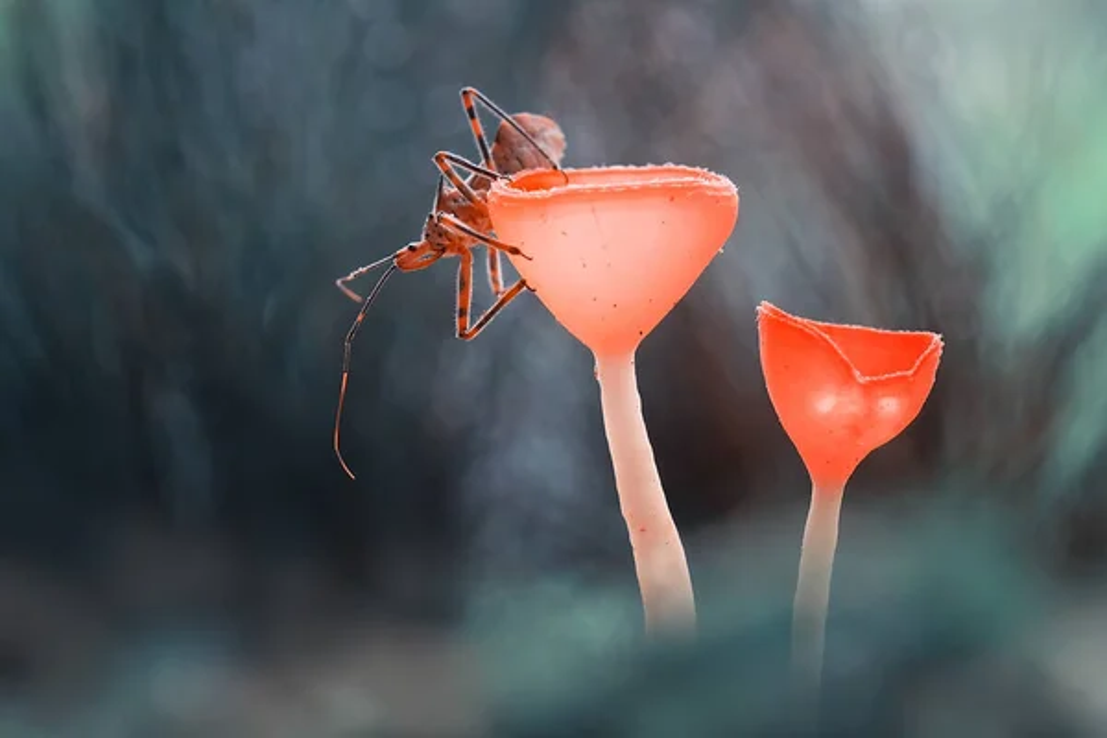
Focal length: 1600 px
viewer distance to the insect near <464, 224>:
0.13 m
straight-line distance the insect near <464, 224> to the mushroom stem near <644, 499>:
0.03 m
